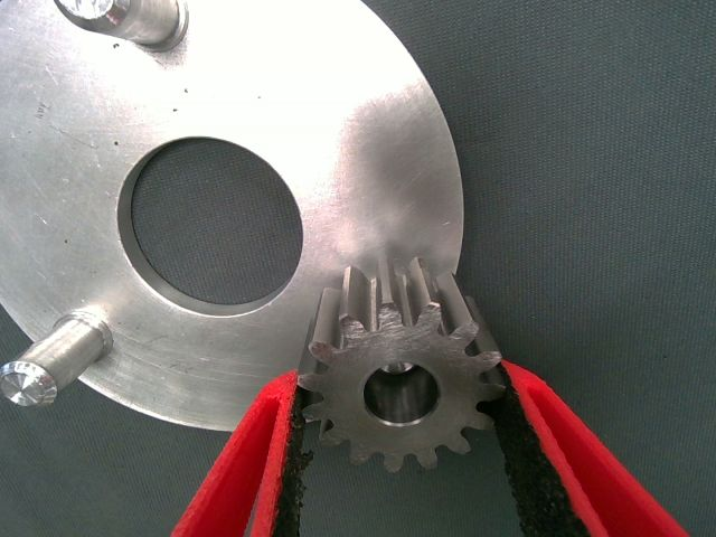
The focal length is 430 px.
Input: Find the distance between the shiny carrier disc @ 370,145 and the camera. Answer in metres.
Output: 0.110 metres
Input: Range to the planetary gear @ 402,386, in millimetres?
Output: 93 millimetres
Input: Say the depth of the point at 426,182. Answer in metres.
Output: 0.114 metres
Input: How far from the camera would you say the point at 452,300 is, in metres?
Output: 0.086 metres
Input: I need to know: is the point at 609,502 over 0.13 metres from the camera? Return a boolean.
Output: false
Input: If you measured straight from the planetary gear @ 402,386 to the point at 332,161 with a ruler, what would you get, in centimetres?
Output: 5.8 centimetres
